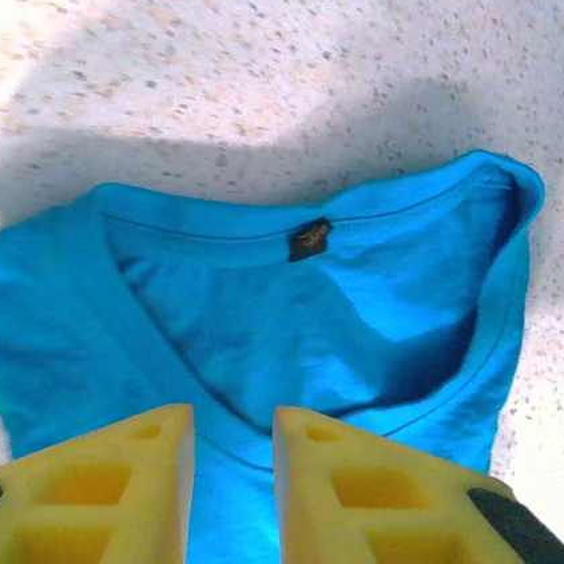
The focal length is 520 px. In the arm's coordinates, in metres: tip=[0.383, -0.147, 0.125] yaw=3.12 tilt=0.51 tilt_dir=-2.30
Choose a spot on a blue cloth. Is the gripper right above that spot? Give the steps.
Blue cloth: pixel (126, 302)
Where the gripper would land: (146, 321)
Gap right in the picture ≈ -0.006 m
Gap up in the picture ≈ 0.007 m
Picture right, in the arm's axes = (cos(yaw), sin(yaw)) = (cos(3.12), sin(3.12)) = (-1.000, 0.022)
Picture up, in the arm's axes = (-sin(yaw), cos(yaw)) = (-0.022, -1.000)
Move = gap right × picture right + gap up × picture up = -0.006 × (-1.000, 0.022) + 0.007 × (-0.022, -1.000) = (0.006, -0.007) m
New position = tip + move = (0.383, -0.147) + (0.006, -0.007) = (0.389, -0.154) m
Length of the move = √(0.006² + (-0.007)²) = 0.009 m
Lined up (within 0.02 m)? 0.009 < 0.02, so yes
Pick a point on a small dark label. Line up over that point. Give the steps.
Small dark label: pixel (310, 242)
Where the gripper would land: (146, 321)
Gap right in the picture ≈ 0.061 m
Gap up in the picture ≈ 0.025 m
Picture right, in the arm's axes = (cos(yaw), sin(yaw)) = (cos(3.12), sin(3.12)) = (-1.000, 0.022)
Picture up, in the arm's axes = (-sin(yaw), cos(yaw)) = (-0.022, -1.000)
Move = gap right × picture right + gap up × picture up = 0.061 × (-1.000, 0.022) + 0.025 × (-0.022, -1.000) = (-0.062, -0.024) m
New position = tip + move = (0.383, -0.147) + (-0.062, -0.024) = (0.321, -0.171) m
Length of the move = √((-0.062)² + (-0.024)²) = 0.066 m
Already lined up (within 0.02 m)? 0.066 ≥ 0.02, so no
